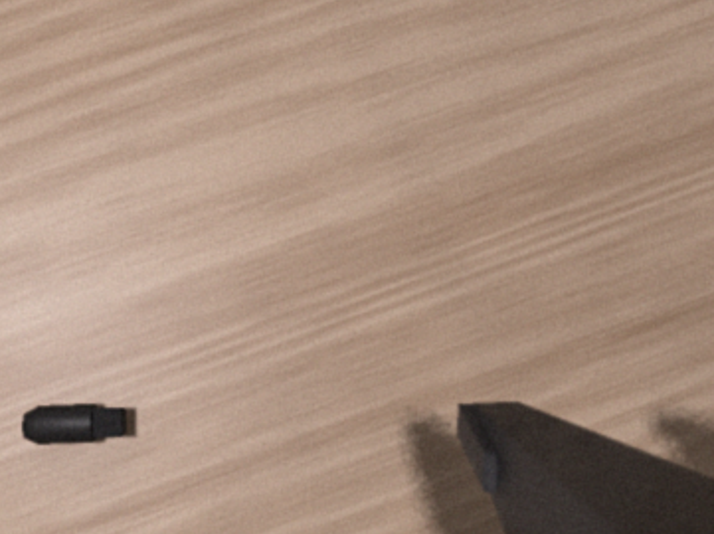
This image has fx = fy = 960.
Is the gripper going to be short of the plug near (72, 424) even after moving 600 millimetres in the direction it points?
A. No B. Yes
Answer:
A
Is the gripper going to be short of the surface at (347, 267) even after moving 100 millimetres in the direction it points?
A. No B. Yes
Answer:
B
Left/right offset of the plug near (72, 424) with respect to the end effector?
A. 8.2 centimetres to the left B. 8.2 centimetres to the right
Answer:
A
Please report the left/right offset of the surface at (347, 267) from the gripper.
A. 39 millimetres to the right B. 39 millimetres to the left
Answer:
A
